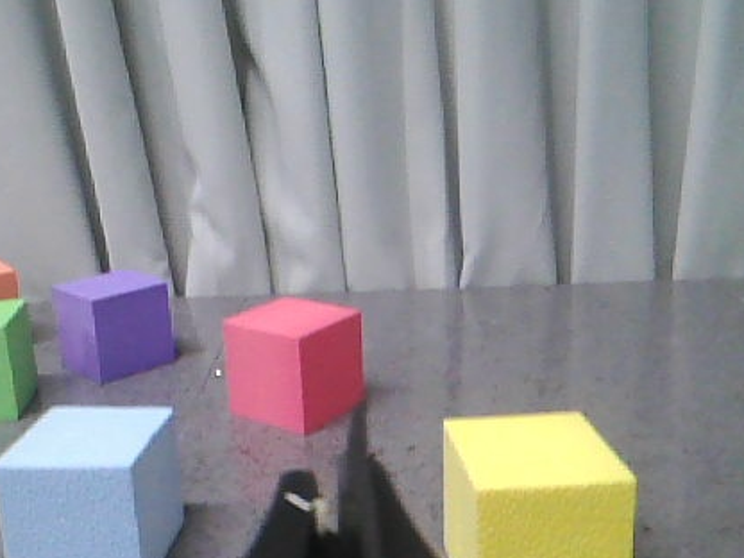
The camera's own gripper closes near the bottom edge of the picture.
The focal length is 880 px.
the red cube seen at (x=294, y=349) lateral side relative to the gripper	left
jaw tip to the yellow cube seen at (x=541, y=499) distance	22.3 cm
lateral correction for the blue block seen at (x=86, y=487)	left
gripper approach distance the red cube seen at (x=294, y=349)	35.9 cm
jaw tips to the blue block seen at (x=86, y=487) forward along the tool axis	20.9 cm
